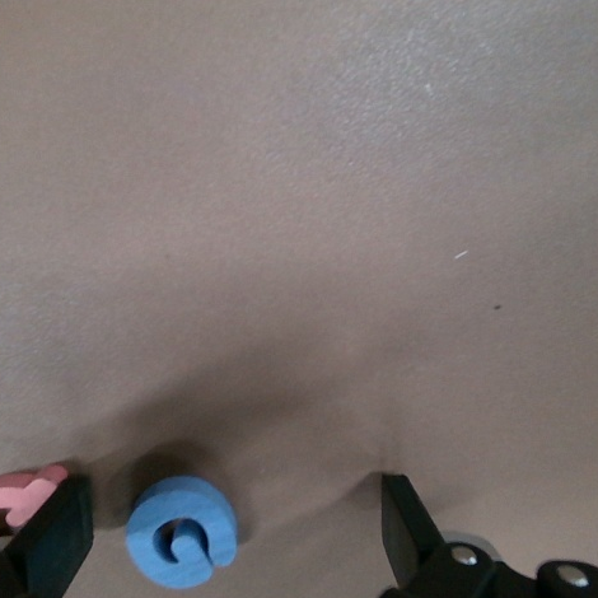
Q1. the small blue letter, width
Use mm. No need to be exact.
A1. 32 mm

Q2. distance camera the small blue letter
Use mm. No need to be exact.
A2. 141 mm

